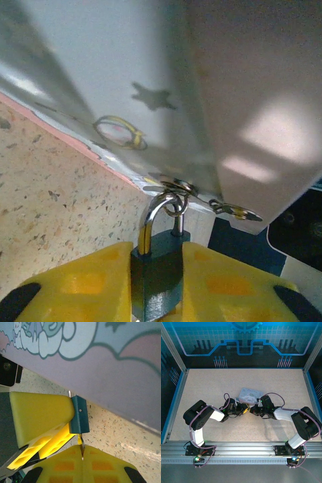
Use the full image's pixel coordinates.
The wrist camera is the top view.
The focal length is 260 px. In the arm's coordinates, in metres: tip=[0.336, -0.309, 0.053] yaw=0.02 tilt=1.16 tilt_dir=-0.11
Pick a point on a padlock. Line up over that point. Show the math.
Padlock: at (160, 285)
Going straight down, the gripper lands at: (65, 220)
Error right in the picture: about -0.007 m, after correcting for the viewing angle (in raw pixels, the point is right of the landing spot)
Error up in the picture: about -0.004 m
Picture right, in the arm's axes = (cos(yaw), sin(yaw)) = (cos(0.02), sin(0.02)) = (1.000, 0.020)
Picture up, in the arm's axes = (-sin(yaw), cos(yaw)) = (-0.020, 1.000)
Move = error right * picture right + error up * picture up = -0.007 * (1.000, 0.020) + (-0.004) * (-0.020, 1.000) = (-0.007, -0.004) m
Goal = tip + move = (0.336, -0.309) + (-0.007, -0.004) = (0.329, -0.313) m
Length of the move = sqrt((-0.007)^2 + (-0.004)^2) = 0.008 m
Lined up to begin with (within 0.02 m)? 0.008 < 0.02, so yes
